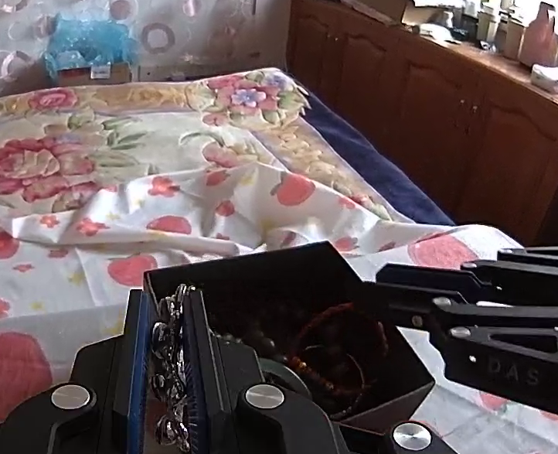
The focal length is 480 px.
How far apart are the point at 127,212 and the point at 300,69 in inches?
63.85

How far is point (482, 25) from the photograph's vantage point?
5.408ft

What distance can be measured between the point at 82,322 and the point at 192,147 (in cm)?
85.9

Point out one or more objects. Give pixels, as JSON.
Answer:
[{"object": "silver hair comb", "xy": [171, 341]}]

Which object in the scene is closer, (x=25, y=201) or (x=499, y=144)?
(x=25, y=201)

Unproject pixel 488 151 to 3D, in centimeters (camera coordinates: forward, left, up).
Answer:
(142.3, -69.0, 22.3)

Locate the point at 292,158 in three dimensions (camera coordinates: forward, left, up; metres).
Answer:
(1.149, -0.035, 0.165)

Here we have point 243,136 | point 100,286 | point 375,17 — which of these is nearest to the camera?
point 100,286

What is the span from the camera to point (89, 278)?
68.1 centimetres

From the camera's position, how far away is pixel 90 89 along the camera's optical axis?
4.092 feet

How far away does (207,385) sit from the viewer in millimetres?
86

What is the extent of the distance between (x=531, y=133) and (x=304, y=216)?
2.891 feet

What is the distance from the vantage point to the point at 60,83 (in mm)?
1616

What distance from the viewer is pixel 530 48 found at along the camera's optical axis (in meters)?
1.422

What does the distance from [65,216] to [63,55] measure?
124.9cm

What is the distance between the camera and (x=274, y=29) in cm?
218.0

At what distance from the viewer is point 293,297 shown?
12.83 inches

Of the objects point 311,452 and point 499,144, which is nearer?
point 311,452
